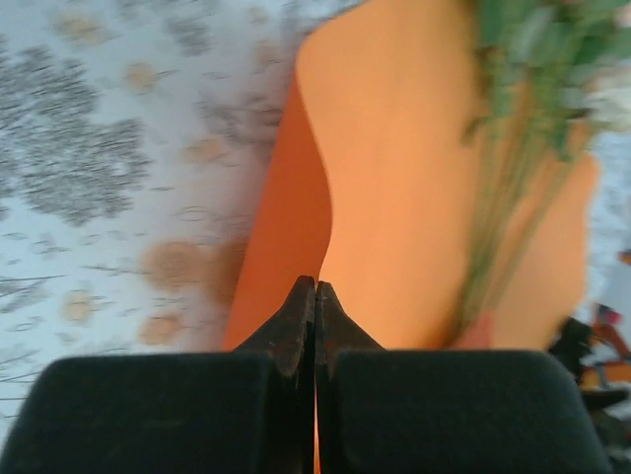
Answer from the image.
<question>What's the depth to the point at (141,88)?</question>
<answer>18.5 cm</answer>
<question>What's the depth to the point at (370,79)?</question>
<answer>26.4 cm</answer>
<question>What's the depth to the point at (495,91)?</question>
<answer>31.7 cm</answer>
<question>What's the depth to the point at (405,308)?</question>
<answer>35.3 cm</answer>
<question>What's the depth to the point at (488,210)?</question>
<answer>39.2 cm</answer>
